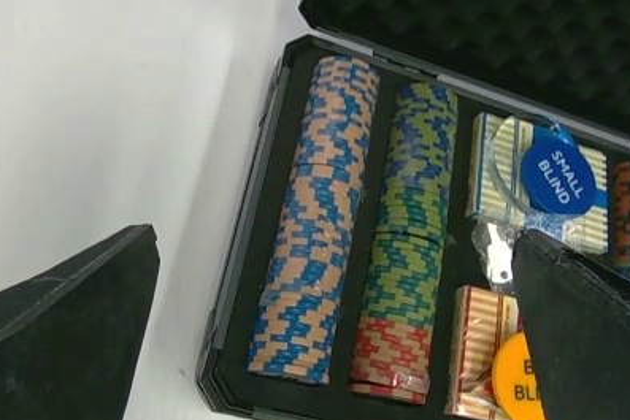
left or right for the yellow BIG BLIND button
Right

Report the distance the yellow BIG BLIND button lies ahead of the fingertips along the gripper's heading. Spell it out.
Three centimetres

